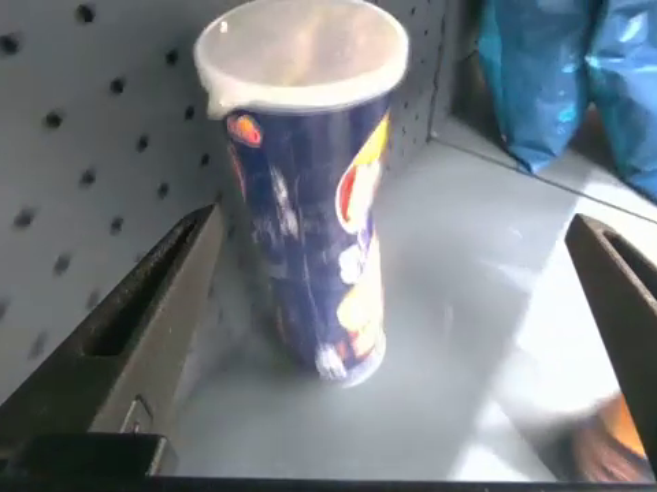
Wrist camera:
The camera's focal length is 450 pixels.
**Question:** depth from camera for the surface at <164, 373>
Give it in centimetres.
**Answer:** Looks like 9.4 cm.

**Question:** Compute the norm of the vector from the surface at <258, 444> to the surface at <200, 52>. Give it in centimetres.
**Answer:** roughly 21.2 cm

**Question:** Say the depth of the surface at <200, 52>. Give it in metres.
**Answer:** Roughly 0.170 m.

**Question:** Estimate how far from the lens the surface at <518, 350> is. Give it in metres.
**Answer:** Approximately 0.295 m.

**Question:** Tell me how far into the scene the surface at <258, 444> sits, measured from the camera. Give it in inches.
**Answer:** It's 10.5 in away.

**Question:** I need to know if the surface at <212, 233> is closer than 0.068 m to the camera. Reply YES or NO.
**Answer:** NO

